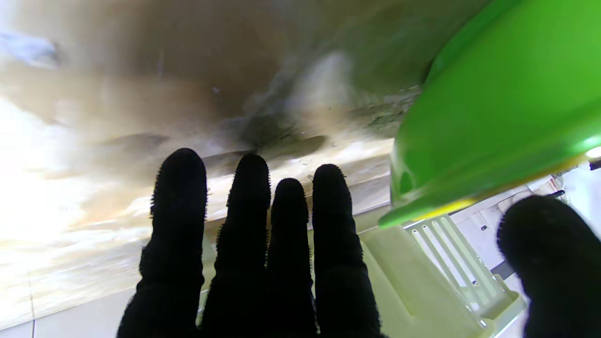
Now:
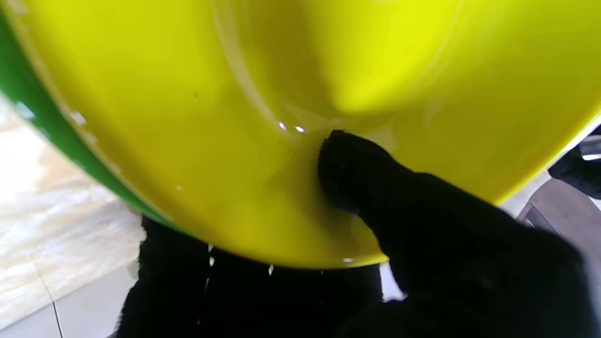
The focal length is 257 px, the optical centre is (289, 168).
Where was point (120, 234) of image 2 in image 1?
[126, 268]
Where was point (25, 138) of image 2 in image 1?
[78, 186]
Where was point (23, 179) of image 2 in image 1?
[59, 220]
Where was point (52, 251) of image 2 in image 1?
[55, 279]
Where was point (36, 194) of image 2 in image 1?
[65, 232]
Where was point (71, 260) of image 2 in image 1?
[69, 287]
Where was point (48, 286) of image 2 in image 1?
[35, 307]
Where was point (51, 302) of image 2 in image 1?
[32, 320]
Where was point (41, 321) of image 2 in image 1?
[17, 335]
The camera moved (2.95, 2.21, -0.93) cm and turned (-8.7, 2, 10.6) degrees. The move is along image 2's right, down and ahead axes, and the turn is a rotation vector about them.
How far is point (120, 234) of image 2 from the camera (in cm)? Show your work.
Same point in image 1: (126, 268)
Lens distortion: small
Without the rotation = (126, 268) rotated by (8.7, -2, -10.6) degrees = (140, 255)
Shift in y = 255 - 234 = 21 px
Pixels from centre = 255 - 168 = 87 px
Depth = (focal length * move down - pixels from centre * move ahead) / shift = (257 * 2.21 - 87 * (-0.93)) / 21 = (567.97 - (-80.91)) / 21 = 648.88 / 21 = 30.9 cm
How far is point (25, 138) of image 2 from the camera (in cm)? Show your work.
Same point in image 1: (78, 186)
Lens distortion: too large to triangulate
Estimated depth ≈ 11.6 cm
